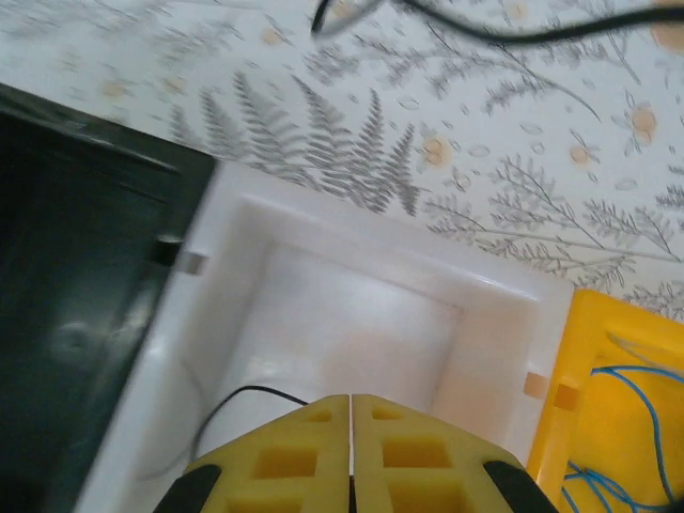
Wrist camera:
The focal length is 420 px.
- Is the separation between the point at (282, 39) and the camera under 44 centimeters?
- yes
- How far would I have to move to get from the black bin at (75, 267) to the white bin at (469, 320) in a straight line? A rough figure will do.
- 19 centimeters
- How far away does the black bin at (75, 267) sit from the point where this was shot? A rough figure will do.
- 20 centimeters
- depth from camera for the white bin at (469, 320)
A rough figure will do.
- 20 centimeters
- Quick one: depth of the point at (650, 468)? A rough figure will do.
- 20 centimeters
- Depth estimate for the point at (432, 183), please. A rough figure will do.
- 22 centimeters
